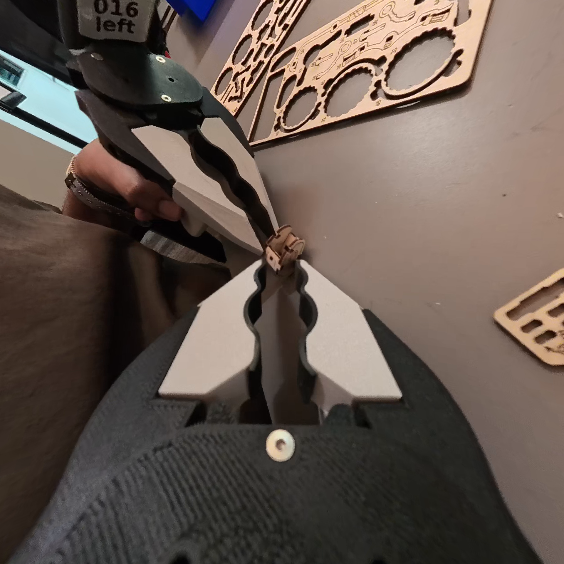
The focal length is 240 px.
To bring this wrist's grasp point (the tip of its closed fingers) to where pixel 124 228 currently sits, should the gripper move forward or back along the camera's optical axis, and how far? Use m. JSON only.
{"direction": "forward", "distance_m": 0.128}

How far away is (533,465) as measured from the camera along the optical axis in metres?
0.079

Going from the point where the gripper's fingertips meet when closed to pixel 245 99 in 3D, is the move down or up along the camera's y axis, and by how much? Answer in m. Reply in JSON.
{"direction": "up", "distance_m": 0.171}

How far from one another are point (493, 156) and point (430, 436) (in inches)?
4.65

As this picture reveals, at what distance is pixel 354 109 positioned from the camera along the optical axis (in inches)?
5.94

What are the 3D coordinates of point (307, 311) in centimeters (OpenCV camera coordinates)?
(1.1, 1.3, 10.3)

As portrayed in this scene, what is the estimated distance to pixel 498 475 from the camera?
83 millimetres

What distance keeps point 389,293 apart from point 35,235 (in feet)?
0.836

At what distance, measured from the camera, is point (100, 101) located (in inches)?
5.34

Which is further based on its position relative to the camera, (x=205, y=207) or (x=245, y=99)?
(x=245, y=99)

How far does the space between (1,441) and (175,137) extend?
0.182 metres

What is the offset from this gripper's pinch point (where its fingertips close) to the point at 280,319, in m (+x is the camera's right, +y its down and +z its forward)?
(-0.001, 0.040, 0.006)

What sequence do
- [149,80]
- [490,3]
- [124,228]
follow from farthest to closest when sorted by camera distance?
[124,228] → [149,80] → [490,3]

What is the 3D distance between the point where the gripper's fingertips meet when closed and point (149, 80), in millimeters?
144

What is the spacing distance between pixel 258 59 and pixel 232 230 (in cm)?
21.4

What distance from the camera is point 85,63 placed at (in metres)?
0.137

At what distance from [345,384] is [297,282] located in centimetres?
6.8

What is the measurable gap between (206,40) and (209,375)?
0.485m

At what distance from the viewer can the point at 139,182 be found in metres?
0.171

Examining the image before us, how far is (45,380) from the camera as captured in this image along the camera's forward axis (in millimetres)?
133

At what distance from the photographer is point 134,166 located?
0.450ft

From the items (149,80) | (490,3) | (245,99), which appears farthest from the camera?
(245,99)

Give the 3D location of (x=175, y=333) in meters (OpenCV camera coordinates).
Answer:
(-0.037, 0.018, 0.082)

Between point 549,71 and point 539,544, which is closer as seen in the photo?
point 539,544

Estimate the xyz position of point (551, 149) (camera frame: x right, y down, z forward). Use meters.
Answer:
(0.105, -0.052, 0.092)

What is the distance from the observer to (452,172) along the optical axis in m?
0.112

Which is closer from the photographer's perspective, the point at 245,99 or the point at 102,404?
the point at 102,404
